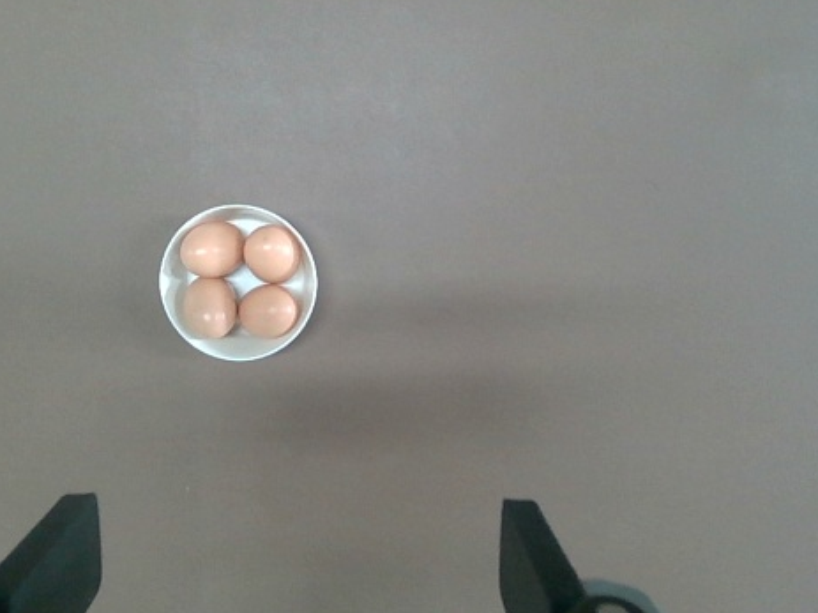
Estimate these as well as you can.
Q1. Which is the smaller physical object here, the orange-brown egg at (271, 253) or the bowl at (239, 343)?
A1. orange-brown egg

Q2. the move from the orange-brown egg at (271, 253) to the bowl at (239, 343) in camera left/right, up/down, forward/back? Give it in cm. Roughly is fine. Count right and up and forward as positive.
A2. -3, -7, 3

